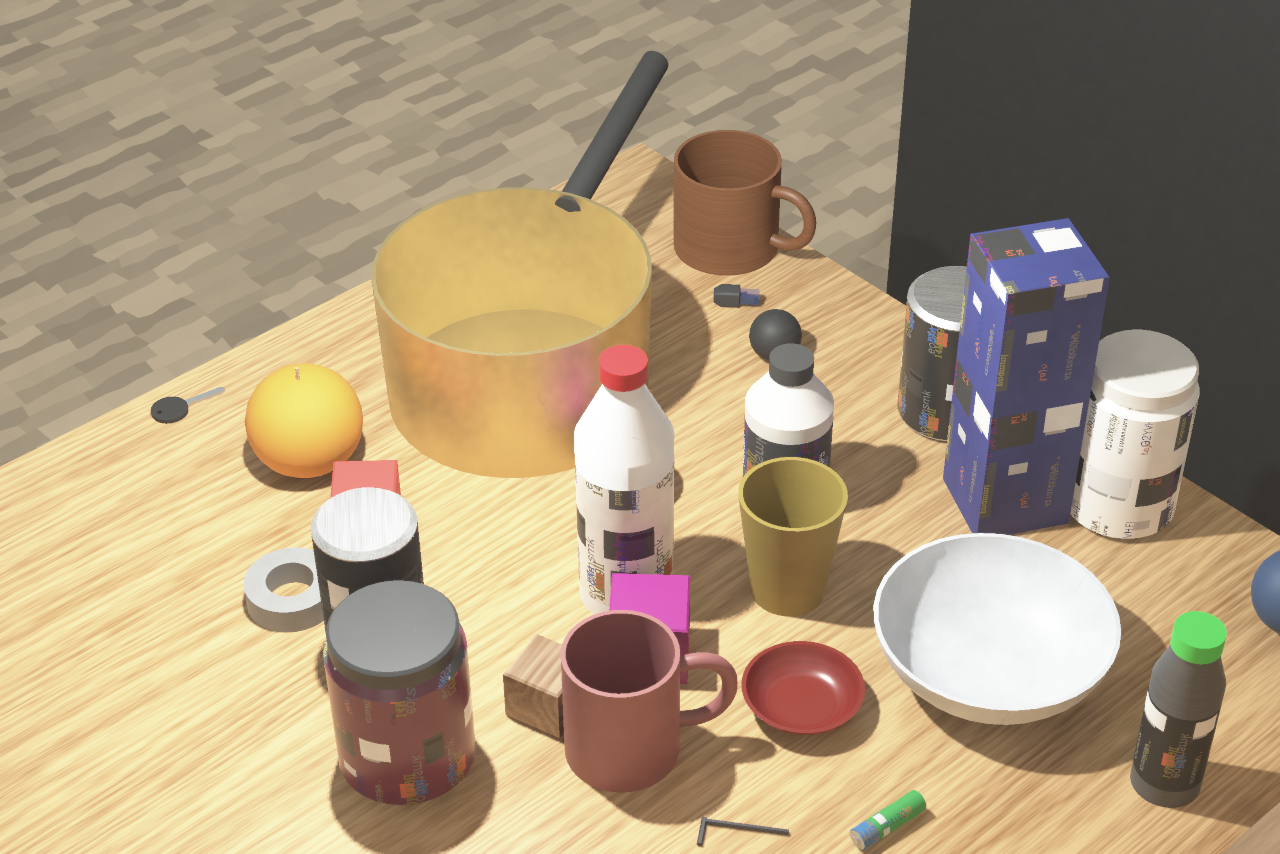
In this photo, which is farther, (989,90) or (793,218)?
(793,218)

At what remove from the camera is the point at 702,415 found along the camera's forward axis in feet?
5.317

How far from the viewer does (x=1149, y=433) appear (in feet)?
4.749

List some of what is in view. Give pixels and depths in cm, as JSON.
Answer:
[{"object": "battery", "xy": [887, 819], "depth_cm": 131.8}, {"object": "jar", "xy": [399, 692], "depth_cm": 127.8}]

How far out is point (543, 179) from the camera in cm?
303.1

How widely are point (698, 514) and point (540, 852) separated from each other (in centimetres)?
31.2

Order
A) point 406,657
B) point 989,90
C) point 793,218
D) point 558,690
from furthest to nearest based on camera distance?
point 793,218, point 989,90, point 558,690, point 406,657

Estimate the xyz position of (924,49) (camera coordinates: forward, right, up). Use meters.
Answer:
(2.097, 0.271, 0.360)

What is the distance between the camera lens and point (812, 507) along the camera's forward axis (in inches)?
57.70

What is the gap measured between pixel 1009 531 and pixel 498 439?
361 mm

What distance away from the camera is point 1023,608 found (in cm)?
145.4

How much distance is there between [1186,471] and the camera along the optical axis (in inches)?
82.06

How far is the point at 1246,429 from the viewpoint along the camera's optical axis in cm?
199.9

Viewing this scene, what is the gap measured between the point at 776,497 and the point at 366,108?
6.045 feet

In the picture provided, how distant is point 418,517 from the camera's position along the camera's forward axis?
1540 mm

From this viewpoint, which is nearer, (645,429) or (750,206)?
(645,429)

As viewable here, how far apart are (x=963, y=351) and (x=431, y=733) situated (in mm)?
447

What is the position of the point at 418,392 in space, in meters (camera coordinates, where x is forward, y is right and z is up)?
(1.548, -0.156, 0.024)
